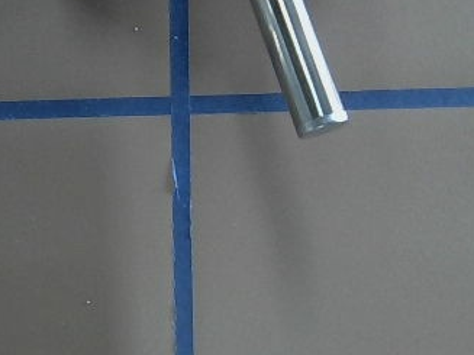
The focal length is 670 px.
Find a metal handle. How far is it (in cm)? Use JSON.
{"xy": [281, 13], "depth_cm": 24.3}
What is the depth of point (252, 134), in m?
0.35
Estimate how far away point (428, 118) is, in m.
0.34
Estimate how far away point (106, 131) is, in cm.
35.7
